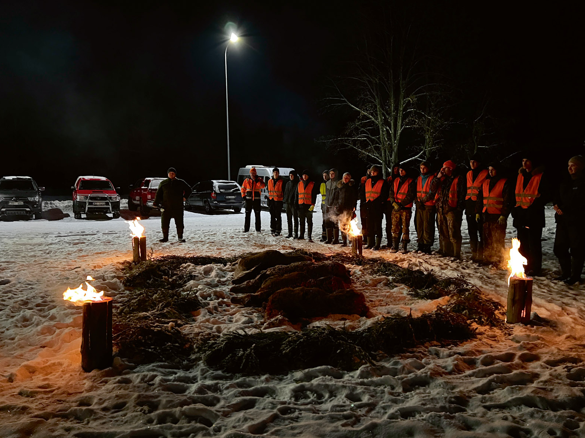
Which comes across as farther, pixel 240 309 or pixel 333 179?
pixel 333 179

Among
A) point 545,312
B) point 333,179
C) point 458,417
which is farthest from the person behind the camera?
point 333,179

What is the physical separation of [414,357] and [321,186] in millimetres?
9674

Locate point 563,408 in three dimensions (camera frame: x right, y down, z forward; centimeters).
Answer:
(194, 136, 320)

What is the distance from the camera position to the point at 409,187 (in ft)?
32.4

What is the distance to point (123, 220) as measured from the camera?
18.3 metres

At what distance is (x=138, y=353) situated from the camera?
4184mm

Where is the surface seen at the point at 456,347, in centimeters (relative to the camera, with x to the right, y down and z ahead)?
(163, 127, 443)

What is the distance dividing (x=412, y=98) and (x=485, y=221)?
14.5 meters

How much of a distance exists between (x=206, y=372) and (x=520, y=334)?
3218mm

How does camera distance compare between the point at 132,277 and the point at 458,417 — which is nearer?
the point at 458,417

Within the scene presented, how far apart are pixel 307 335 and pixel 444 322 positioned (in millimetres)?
1579

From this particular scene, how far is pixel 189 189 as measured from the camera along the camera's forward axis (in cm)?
1173

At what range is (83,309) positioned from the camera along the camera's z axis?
3.85 metres

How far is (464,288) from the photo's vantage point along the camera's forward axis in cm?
632

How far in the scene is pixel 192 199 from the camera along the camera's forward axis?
23641 mm

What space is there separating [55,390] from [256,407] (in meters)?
1.59

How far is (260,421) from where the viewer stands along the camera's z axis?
3.05 m

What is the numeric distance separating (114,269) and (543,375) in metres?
6.61

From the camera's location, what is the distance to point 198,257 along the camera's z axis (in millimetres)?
8617

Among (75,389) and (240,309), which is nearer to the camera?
(75,389)

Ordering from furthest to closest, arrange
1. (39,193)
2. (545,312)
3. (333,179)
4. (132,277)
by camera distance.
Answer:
1. (39,193)
2. (333,179)
3. (132,277)
4. (545,312)

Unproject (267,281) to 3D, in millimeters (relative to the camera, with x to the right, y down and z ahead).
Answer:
(-355, 880, 6297)
